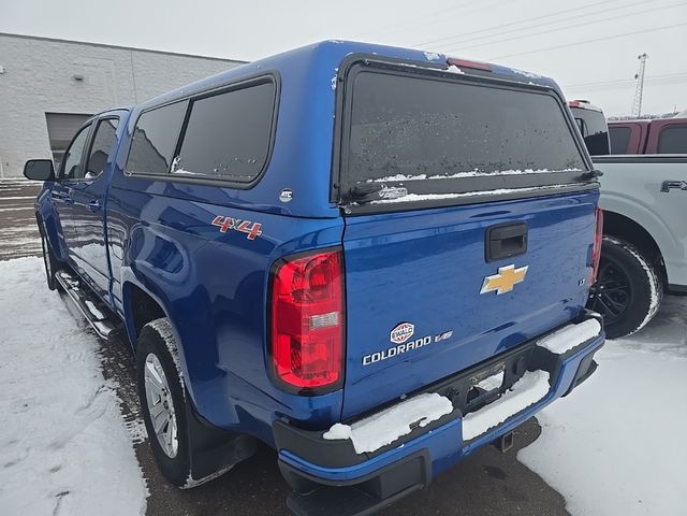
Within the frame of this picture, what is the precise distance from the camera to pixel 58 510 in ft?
7.33

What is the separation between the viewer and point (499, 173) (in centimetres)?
207

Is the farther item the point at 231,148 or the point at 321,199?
the point at 231,148

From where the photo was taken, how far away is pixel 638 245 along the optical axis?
13.4ft

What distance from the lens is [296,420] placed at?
1567 millimetres

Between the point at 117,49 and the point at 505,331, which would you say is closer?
the point at 505,331

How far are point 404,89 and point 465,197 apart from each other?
0.49 metres

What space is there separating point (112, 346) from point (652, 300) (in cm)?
456

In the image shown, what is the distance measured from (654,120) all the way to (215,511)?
6808 mm

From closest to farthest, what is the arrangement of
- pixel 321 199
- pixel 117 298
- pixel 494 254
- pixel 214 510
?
pixel 321 199, pixel 494 254, pixel 214 510, pixel 117 298

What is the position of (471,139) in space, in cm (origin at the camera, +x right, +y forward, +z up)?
(56, 207, 52)

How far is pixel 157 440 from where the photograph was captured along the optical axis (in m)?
2.48

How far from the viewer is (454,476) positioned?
255 cm

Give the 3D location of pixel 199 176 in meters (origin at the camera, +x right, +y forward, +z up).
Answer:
(-0.65, 2.12, 0.36)

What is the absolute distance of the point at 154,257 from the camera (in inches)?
88.6

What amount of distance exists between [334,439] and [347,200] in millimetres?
758

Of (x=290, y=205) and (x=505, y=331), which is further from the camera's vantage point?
(x=505, y=331)

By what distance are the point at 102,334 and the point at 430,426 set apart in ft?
8.87

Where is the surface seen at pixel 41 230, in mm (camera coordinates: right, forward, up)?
(-3633, 5691, 329)

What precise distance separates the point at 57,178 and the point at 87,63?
90.6ft

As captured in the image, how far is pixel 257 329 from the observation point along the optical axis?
5.16ft

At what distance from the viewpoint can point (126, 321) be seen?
281cm

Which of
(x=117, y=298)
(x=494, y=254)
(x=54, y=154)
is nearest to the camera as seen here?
(x=494, y=254)
